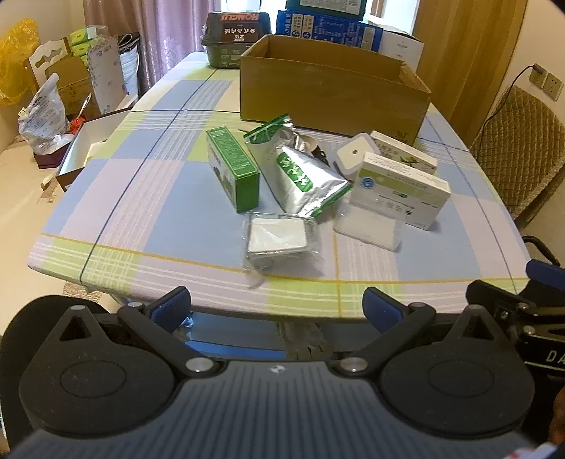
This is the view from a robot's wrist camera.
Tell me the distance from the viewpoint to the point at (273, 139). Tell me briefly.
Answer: The z-distance from the camera to the point at (273, 139) is 353 mm.
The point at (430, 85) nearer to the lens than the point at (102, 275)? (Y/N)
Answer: N
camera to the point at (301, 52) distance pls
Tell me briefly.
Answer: Relative to the camera, the point at (301, 52) sits at a depth of 517 mm.
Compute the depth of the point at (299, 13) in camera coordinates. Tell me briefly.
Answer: Measured from the camera, the point at (299, 13) is 505 mm away.
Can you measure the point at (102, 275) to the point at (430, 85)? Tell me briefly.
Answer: The 3D distance between the point at (102, 275) and the point at (430, 85) comes to 1130 mm.
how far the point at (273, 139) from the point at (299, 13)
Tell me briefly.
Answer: From the point at (273, 139) to the point at (299, 13) it is 446 mm.
